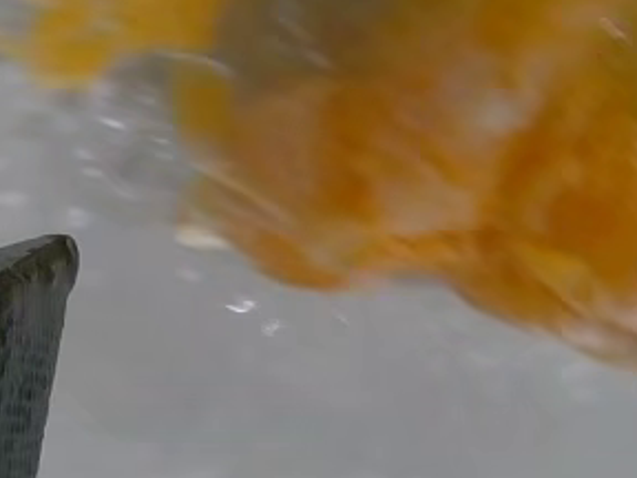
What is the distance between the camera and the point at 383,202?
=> I'd say 12.3 centimeters.
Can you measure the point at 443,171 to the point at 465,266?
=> approx 2.0 centimeters
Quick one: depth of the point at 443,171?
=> Somewhere near 11.9 centimeters.
